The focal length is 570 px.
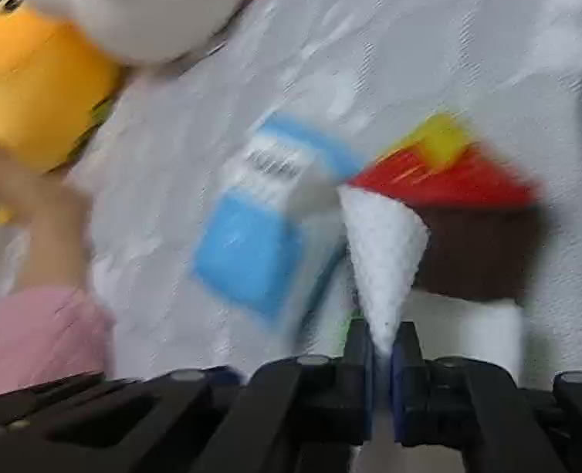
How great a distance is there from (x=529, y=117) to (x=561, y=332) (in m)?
0.10

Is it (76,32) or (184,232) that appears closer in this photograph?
(184,232)

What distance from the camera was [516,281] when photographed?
0.21m

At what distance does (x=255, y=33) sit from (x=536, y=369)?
392 mm

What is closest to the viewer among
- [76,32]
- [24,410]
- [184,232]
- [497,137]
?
[24,410]

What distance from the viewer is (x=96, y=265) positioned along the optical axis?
541 millimetres

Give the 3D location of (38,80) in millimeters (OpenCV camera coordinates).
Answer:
(-310, -180, 630)

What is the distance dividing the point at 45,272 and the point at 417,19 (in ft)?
1.36

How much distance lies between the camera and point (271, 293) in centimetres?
27.2

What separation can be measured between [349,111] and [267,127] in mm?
54

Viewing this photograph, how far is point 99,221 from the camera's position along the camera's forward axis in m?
0.58

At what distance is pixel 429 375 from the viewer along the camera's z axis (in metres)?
0.10

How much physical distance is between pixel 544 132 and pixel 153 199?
0.35 m

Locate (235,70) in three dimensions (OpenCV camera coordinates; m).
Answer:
(-0.050, -0.141, 0.481)

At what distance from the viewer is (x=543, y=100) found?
23.5cm

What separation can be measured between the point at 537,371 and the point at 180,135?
1.289 feet

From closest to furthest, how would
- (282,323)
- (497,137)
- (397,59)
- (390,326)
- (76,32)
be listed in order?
(390,326), (497,137), (282,323), (397,59), (76,32)

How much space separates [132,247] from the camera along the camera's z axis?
19.23 inches

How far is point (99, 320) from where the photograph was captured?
1.517 ft

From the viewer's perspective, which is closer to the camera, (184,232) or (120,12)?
(184,232)

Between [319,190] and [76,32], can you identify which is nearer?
[319,190]

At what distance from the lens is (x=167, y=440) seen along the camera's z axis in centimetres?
7.3

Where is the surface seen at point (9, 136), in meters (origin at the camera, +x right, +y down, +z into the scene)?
(-0.361, -0.119, 0.661)
